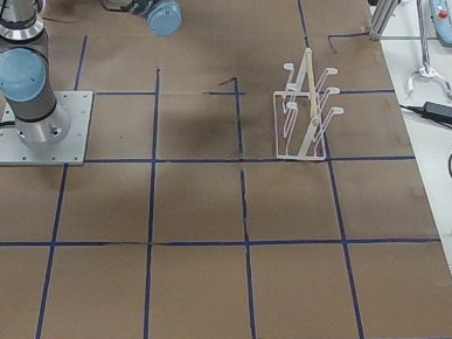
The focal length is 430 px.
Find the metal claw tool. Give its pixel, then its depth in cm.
(425, 71), 140.8 cm
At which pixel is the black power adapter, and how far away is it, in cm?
(435, 110), 133.3 cm
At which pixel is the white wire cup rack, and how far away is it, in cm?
(300, 122), 122.9 cm
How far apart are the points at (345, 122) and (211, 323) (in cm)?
68.2
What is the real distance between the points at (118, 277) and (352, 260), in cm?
55.9
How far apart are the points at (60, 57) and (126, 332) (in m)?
0.881
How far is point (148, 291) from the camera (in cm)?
100.4
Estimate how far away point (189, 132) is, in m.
1.226
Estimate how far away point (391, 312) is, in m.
0.974
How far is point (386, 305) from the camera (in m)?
0.980
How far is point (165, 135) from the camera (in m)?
1.221
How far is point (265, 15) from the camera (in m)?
1.463
